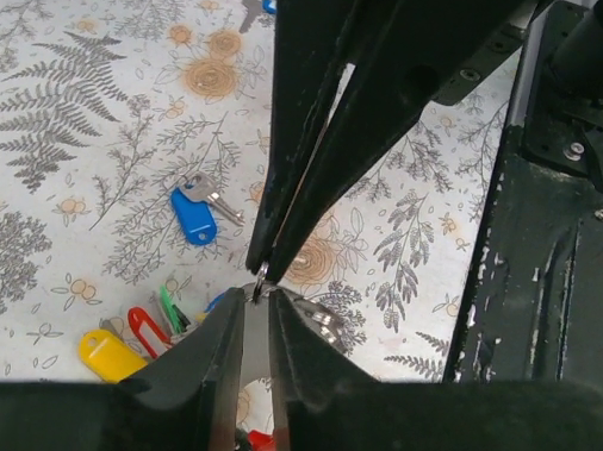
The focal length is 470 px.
Input: Which has less clearance from the photo's bottom edge, the blue tag at (194, 217) or the yellow tag at (104, 354)?
Output: the yellow tag
Input: Would the centre of the photo get closer to the yellow tag at (104, 354) if the yellow tag at (104, 354) were nudged slightly rightward?
Output: yes
